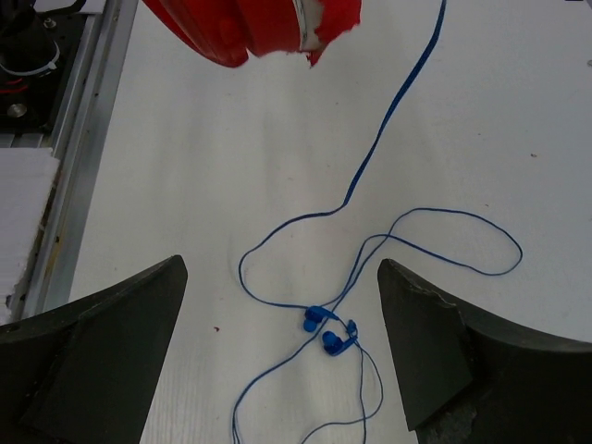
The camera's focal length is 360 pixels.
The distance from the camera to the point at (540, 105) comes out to 465 mm.
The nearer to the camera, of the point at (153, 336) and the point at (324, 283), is the point at (153, 336).
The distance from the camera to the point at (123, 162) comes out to 385 mm.
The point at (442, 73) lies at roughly 481 mm from the camera.
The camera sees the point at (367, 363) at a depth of 307 mm.
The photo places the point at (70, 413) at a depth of 75 mm.
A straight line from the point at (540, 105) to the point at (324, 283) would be 381 mm long.
